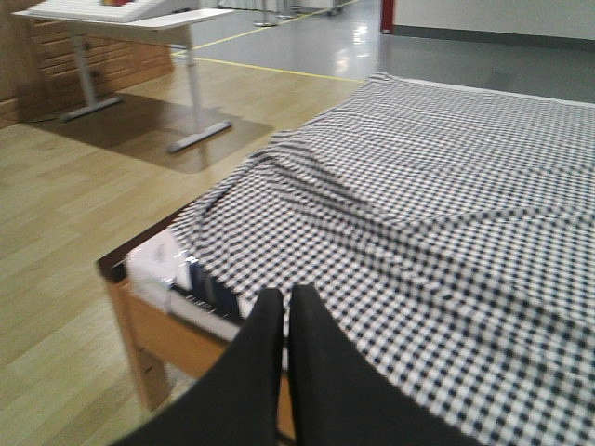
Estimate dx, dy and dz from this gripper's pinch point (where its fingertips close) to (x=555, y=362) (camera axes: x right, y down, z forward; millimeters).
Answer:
(338, 171, 467)

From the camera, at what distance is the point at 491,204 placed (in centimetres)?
87.8

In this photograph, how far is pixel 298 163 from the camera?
40.05 inches

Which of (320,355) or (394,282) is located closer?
(320,355)

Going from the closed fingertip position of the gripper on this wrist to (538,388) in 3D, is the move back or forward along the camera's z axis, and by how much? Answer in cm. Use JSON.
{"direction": "forward", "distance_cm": 45.0}

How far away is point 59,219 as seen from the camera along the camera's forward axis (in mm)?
2090

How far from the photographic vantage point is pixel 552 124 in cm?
117.2

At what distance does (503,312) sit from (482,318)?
1.35 inches

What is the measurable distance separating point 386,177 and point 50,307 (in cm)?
127.2

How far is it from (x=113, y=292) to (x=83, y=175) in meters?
1.648

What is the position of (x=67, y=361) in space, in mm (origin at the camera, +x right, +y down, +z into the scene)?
(-663, 472, 1384)

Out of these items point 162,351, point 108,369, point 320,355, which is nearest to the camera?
point 320,355

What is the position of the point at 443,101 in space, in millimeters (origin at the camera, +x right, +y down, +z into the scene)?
(462, -306, 1370)

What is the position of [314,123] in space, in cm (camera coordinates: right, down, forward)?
(7.0, -21.7, 122.2)

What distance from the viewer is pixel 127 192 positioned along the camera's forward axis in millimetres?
2271

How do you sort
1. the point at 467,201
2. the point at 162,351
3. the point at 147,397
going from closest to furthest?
1. the point at 467,201
2. the point at 162,351
3. the point at 147,397

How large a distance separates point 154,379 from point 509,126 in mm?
1127

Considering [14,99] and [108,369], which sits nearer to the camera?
[108,369]

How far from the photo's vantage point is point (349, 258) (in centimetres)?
79.6

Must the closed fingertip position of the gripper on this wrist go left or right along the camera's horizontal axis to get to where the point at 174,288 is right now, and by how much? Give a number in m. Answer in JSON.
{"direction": "left", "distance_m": 0.178}

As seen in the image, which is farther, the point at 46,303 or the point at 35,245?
the point at 35,245

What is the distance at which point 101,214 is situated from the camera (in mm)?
2114

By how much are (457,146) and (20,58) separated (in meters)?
3.054

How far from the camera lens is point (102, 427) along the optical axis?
1.195 meters

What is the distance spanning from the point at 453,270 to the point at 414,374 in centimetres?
18.8

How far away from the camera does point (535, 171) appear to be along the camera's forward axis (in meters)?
0.979

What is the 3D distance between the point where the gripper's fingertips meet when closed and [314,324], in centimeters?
1.8
